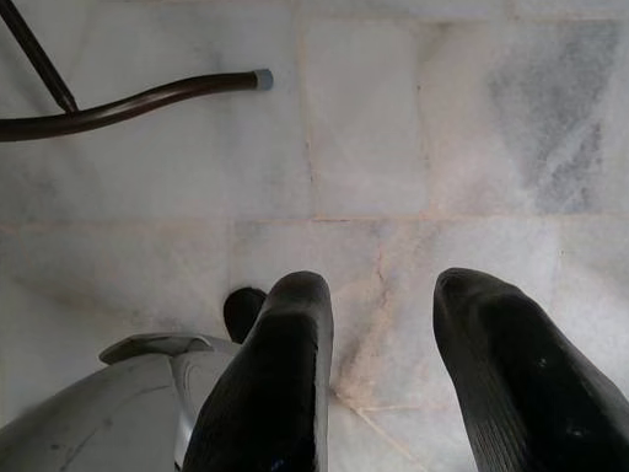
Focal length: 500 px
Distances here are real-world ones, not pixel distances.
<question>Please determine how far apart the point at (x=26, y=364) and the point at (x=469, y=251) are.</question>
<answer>~62.1 centimeters</answer>
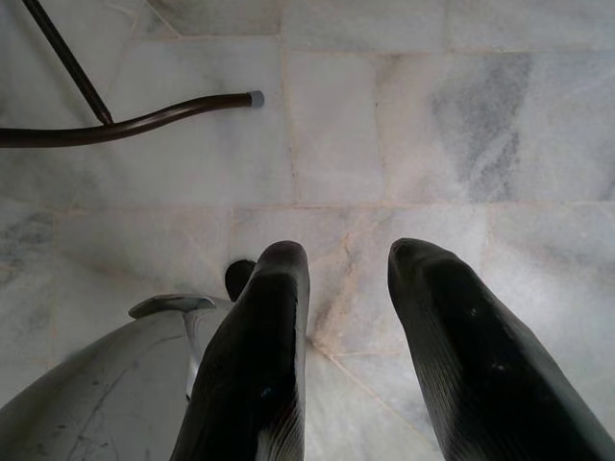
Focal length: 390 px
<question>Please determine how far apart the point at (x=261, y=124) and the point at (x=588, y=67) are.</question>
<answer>~57.3 centimeters</answer>
